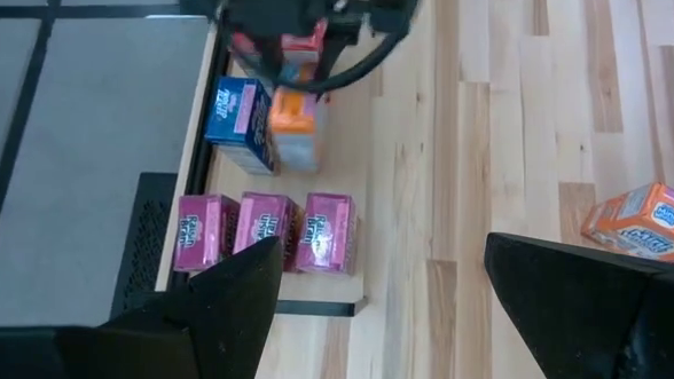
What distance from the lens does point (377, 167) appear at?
523mm

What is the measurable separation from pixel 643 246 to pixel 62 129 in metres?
1.937

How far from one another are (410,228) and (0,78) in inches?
81.25

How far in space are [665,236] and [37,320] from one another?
1797mm

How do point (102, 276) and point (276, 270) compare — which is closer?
point (276, 270)

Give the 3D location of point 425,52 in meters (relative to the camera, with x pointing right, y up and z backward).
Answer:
(0.136, 0.211, -0.562)

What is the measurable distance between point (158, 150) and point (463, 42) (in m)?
1.316

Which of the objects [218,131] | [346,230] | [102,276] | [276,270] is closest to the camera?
[276,270]

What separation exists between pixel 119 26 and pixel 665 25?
1943mm

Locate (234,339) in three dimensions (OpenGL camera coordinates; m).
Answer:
(-0.021, -0.030, -0.076)

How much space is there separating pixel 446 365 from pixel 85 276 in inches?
56.57

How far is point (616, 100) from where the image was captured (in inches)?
19.97

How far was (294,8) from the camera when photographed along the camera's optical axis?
252 mm

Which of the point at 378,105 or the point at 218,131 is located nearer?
the point at 218,131

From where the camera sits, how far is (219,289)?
72 mm

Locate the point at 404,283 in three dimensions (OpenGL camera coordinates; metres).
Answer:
(0.088, -0.122, -0.480)

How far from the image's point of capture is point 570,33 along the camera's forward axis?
1.781 ft

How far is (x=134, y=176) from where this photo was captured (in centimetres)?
148.8

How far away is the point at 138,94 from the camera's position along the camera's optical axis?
5.212 ft

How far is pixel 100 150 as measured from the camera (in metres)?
1.538

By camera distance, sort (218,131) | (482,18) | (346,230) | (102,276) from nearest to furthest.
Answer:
(346,230) → (218,131) → (482,18) → (102,276)

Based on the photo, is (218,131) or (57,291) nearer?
(218,131)

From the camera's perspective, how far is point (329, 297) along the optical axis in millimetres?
450
